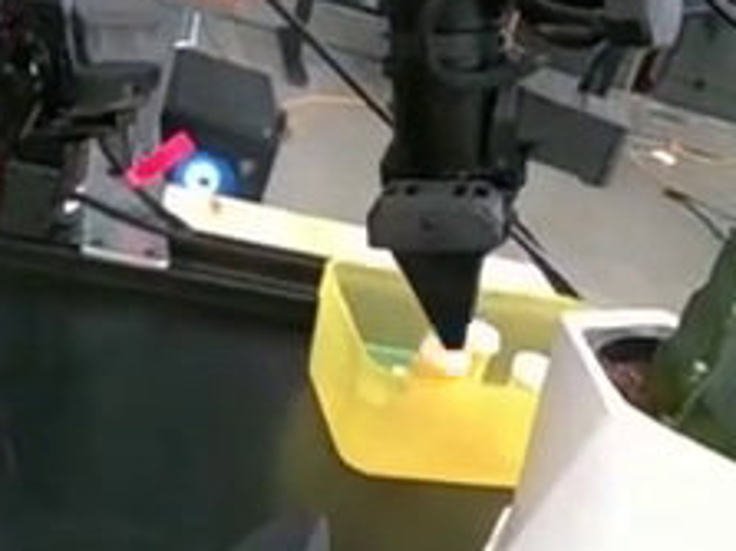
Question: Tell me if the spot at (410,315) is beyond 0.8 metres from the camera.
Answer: No

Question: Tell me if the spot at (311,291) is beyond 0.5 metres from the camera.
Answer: Yes

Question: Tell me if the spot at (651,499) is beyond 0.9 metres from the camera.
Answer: No

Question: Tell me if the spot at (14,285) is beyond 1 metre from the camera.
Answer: No

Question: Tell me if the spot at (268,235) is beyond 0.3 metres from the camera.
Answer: Yes

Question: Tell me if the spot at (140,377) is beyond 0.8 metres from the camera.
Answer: No

